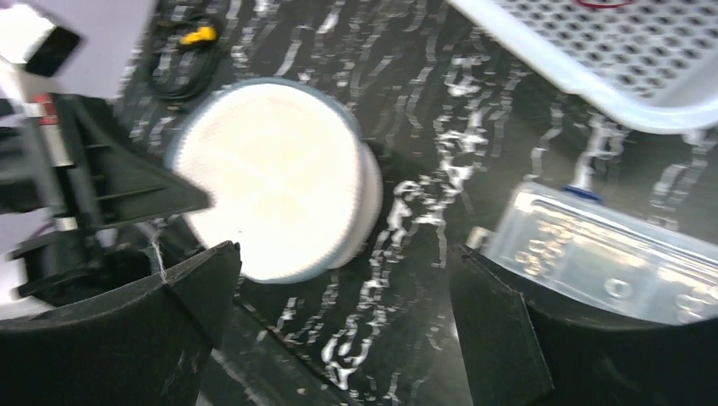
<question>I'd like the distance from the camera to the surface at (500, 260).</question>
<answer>0.278 m.</answer>
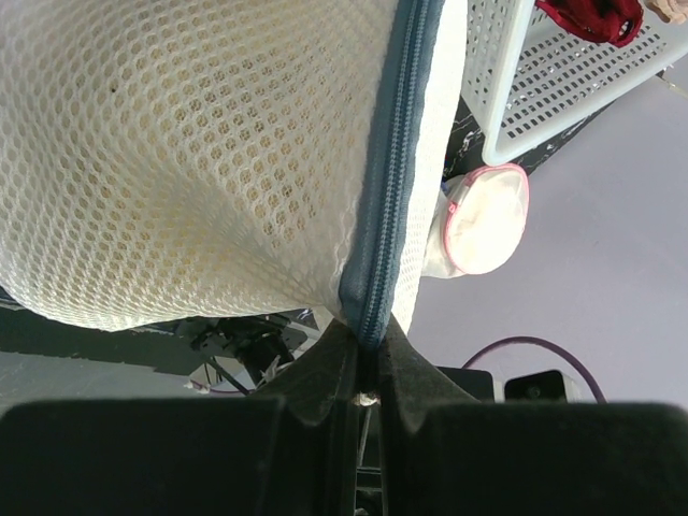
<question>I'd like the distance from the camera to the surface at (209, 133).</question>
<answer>0.118 m.</answer>
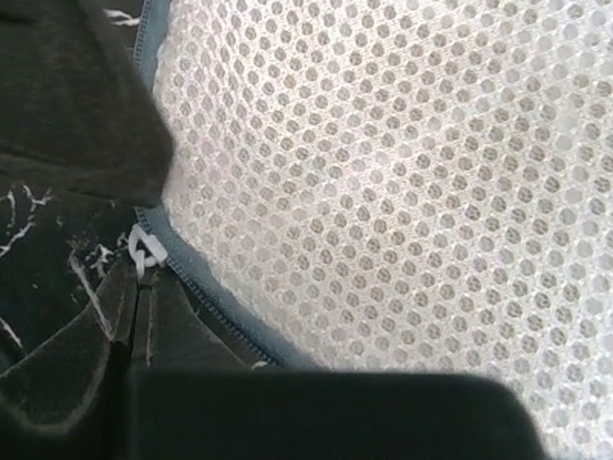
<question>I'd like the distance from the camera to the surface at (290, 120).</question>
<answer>0.133 m.</answer>
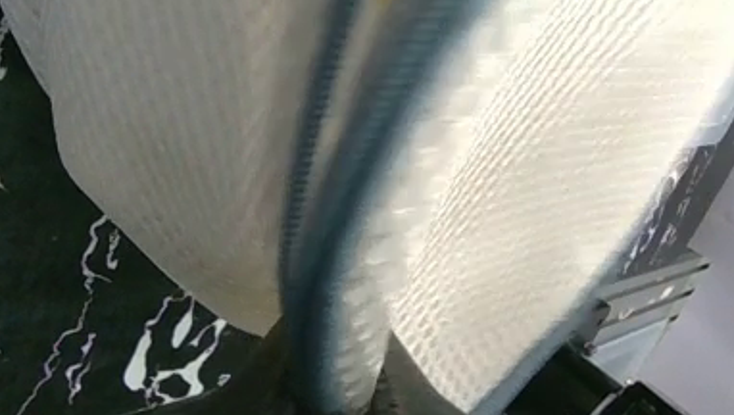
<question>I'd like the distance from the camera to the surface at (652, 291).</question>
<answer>0.679 m.</answer>
